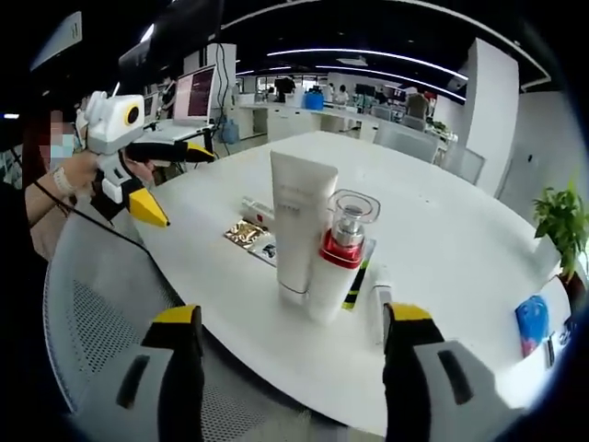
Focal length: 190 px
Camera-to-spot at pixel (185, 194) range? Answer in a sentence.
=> The distance between the lens and the spot at pixel (185, 194) is 460 millimetres.
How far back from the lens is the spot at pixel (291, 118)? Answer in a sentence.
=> The camera sees the spot at pixel (291, 118) at a depth of 2635 millimetres.
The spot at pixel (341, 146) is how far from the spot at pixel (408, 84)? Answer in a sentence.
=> Going straight from the spot at pixel (408, 84) to the spot at pixel (341, 146) covers 5665 millimetres.
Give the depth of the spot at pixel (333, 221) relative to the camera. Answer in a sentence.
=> The scene depth at the spot at pixel (333, 221) is 146 millimetres.
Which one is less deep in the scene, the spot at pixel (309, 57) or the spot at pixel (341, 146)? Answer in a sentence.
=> Between the spot at pixel (309, 57) and the spot at pixel (341, 146), the one closer to the camera is the spot at pixel (341, 146).
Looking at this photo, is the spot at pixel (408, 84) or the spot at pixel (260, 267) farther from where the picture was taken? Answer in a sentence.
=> Of the spot at pixel (408, 84) and the spot at pixel (260, 267), the more remote from the camera is the spot at pixel (408, 84).
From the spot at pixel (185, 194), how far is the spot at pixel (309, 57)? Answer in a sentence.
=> The distance separating the spot at pixel (185, 194) and the spot at pixel (309, 57) is roughly 5965 millimetres.
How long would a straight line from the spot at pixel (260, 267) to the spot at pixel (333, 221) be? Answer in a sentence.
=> The vector from the spot at pixel (260, 267) to the spot at pixel (333, 221) has a length of 179 millimetres.
